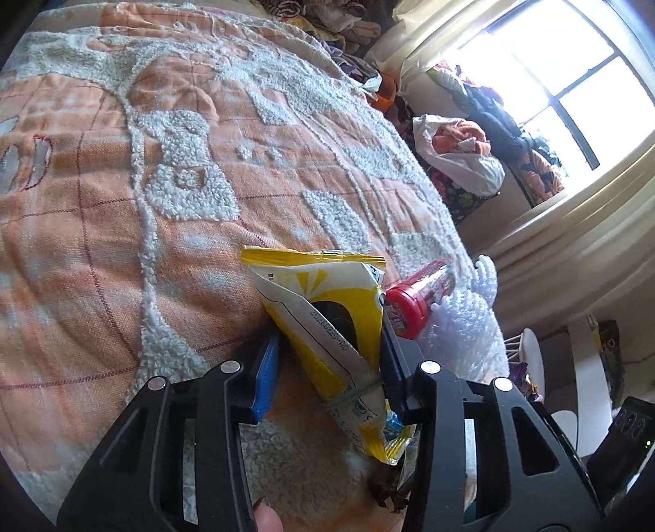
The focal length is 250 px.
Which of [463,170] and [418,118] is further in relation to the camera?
[418,118]

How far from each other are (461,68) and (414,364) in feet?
6.99

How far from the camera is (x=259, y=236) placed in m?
0.12

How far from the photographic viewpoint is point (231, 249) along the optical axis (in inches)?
4.28

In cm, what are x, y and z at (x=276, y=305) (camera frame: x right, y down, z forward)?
(-2.1, 1.8, 10.0)

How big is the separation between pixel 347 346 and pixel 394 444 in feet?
0.17

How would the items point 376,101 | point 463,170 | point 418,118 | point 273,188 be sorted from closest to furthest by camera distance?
point 273,188 → point 463,170 → point 418,118 → point 376,101

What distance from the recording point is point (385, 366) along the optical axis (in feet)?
0.30

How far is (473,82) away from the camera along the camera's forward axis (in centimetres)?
122.2

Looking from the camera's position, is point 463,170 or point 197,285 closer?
point 197,285

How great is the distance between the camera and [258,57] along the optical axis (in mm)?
245

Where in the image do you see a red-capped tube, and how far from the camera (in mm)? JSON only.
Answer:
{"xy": [414, 303], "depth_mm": 140}

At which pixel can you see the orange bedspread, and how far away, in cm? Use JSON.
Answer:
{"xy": [123, 205], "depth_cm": 8.4}

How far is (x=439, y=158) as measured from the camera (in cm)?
87.8

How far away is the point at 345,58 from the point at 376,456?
4.701 feet

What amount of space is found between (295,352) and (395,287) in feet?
0.25

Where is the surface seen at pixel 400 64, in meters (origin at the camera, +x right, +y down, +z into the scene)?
(0.437, -1.163, 1.113)

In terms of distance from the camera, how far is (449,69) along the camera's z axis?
1.16 metres

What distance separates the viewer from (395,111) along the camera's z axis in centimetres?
133.1
